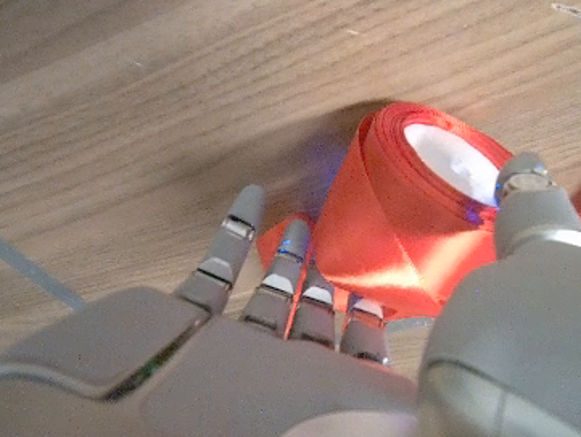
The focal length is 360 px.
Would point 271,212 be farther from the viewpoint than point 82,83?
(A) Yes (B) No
A
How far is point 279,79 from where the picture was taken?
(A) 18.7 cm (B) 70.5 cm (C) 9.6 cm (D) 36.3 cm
A
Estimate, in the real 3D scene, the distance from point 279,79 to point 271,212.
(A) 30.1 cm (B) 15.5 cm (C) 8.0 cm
C
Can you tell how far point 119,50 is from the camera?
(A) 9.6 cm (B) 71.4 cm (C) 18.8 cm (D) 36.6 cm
C
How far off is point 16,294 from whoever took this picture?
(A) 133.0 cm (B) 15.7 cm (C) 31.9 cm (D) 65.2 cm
C
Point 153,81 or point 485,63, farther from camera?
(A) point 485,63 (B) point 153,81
B
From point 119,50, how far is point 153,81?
1.7 cm.
